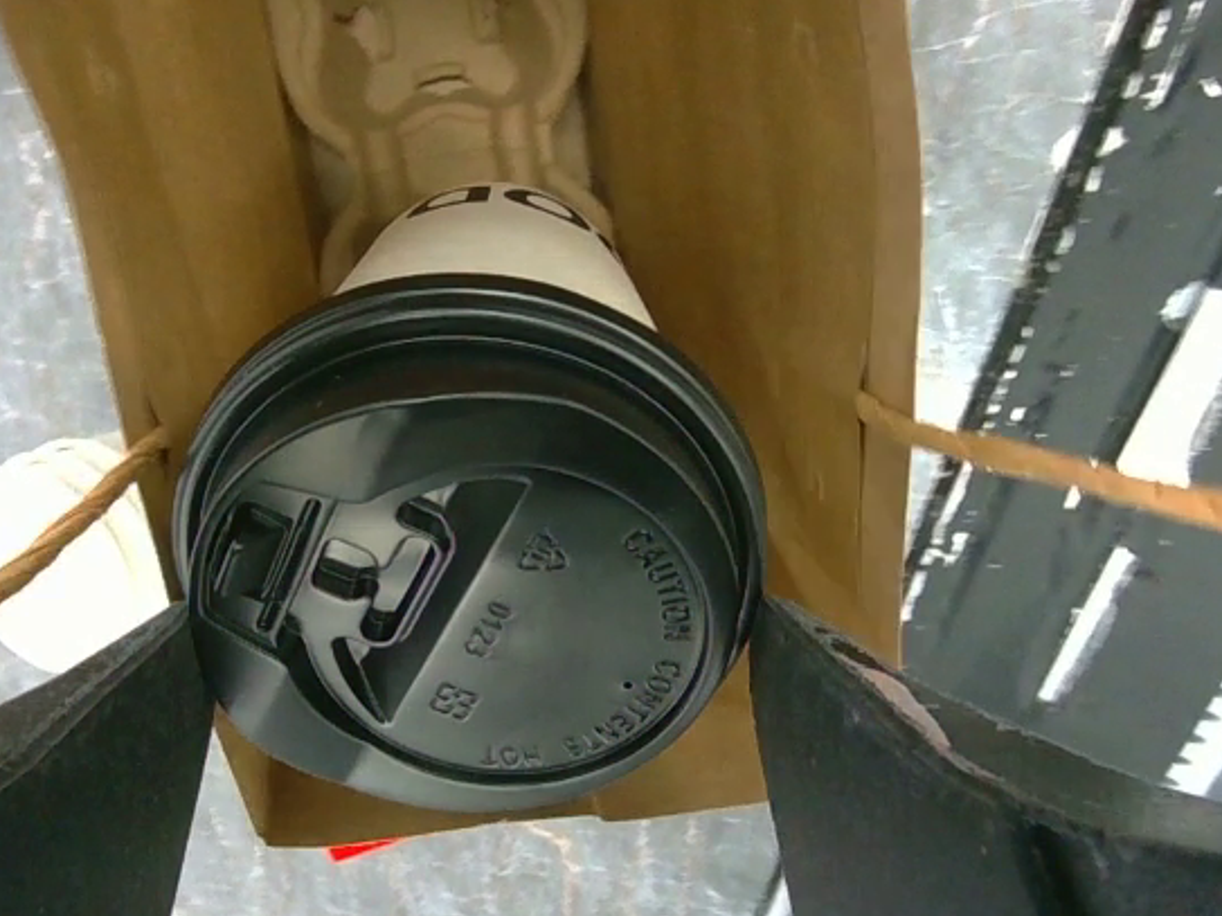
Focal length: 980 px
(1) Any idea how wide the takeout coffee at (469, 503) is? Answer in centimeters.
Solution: 8.1 cm
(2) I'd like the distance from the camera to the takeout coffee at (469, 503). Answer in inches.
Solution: 5.0 in
